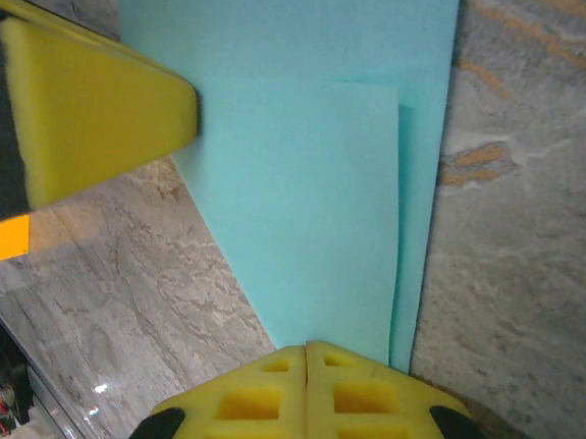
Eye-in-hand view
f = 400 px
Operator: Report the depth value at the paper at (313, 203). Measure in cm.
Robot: 8.3 cm
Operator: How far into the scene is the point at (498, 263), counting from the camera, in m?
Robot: 0.062 m
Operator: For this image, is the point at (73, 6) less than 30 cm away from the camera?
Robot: Yes
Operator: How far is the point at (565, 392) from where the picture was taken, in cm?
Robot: 6.0 cm
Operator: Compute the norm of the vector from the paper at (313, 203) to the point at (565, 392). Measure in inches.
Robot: 2.1 in
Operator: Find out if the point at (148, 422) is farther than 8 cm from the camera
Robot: No
